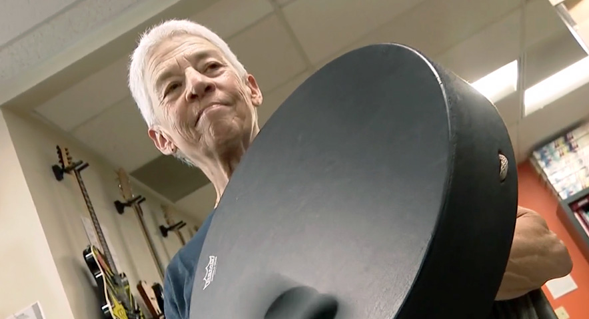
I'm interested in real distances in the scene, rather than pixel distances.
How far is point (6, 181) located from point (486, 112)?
74.1 inches

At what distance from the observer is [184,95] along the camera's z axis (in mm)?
945

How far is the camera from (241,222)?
1.95ft

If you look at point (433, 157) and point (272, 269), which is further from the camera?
point (272, 269)

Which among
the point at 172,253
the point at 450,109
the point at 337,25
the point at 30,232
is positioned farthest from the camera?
the point at 172,253

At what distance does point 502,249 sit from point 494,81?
3184 millimetres

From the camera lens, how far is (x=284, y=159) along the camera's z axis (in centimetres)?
56

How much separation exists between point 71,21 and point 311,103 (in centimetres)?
162

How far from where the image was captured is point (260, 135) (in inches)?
24.2

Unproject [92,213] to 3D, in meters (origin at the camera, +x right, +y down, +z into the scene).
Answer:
(-0.82, 0.22, 2.16)

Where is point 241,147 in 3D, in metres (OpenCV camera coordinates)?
(-0.09, -0.02, 0.96)

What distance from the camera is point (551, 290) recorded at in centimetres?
436

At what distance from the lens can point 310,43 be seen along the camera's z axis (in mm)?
2437

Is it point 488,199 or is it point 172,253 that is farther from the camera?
point 172,253

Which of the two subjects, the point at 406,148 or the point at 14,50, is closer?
the point at 406,148

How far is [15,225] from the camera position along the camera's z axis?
182 cm

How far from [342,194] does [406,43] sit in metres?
2.34

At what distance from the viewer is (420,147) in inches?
15.9

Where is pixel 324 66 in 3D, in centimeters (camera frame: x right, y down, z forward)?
(3, -9, 55)

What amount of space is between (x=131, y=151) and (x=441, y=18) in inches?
63.9

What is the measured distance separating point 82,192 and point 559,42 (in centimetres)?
268

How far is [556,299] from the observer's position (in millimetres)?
4299

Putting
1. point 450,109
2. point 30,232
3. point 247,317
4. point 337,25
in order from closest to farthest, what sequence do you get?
point 450,109 → point 247,317 → point 30,232 → point 337,25
